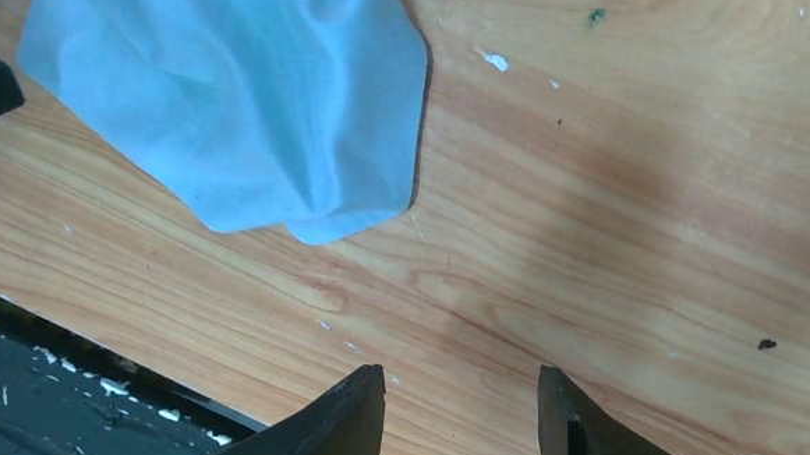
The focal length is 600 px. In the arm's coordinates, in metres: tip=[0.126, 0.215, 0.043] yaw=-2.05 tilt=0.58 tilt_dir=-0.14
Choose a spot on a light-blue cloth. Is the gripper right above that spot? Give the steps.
Light-blue cloth: at (246, 99)
Spot straight below the gripper: (485, 339)
Offset right in the picture ≈ -0.067 m
Offset up in the picture ≈ 0.068 m
Picture right, in the arm's axes = (cos(yaw), sin(yaw)) = (cos(-2.05), sin(-2.05)) = (-0.461, -0.887)
Picture up, in the arm's axes = (-sin(yaw), cos(yaw)) = (0.887, -0.461)
Move = offset right × picture right + offset up × picture up = -0.067 × (-0.461, -0.887) + 0.068 × (0.887, -0.461) = (0.091, 0.028) m
New position = tip + move = (0.126, 0.215) + (0.091, 0.028) = (0.217, 0.243) m
Distance to move = √(0.091² + 0.028²) = 0.095 m
Lined up (within 0.02 m)? 0.095 ≥ 0.02, so no
